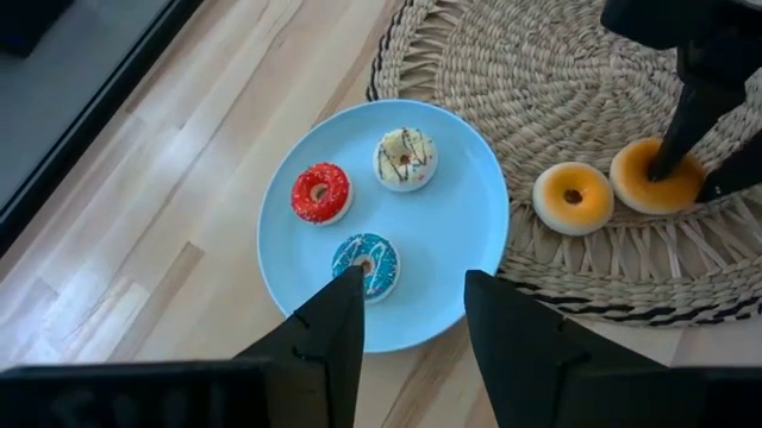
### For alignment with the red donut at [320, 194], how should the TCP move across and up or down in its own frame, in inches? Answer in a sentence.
To center the red donut at [320, 194] on the tool axis, the gripper moves 2.4 inches to the left and 1.3 inches down.

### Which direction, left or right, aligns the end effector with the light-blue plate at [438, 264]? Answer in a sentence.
With the gripper as reference, the light-blue plate at [438, 264] sits to the right.

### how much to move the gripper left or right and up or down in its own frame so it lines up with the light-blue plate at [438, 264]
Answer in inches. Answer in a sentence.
The in-plane displacement from the gripper axis to the light-blue plate at [438, 264] amounts to 1.1 inches to the right and 2.8 inches down.

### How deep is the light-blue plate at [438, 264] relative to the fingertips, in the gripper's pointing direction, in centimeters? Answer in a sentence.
The light-blue plate at [438, 264] lies ahead of the gripper tips, along the gripper axis, by 15.2 centimeters.

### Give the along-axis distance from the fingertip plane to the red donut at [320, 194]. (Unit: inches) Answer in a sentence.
Projected onto the approach axis, the distance from the fingertips to the red donut at [320, 194] comes to 7.8 inches.

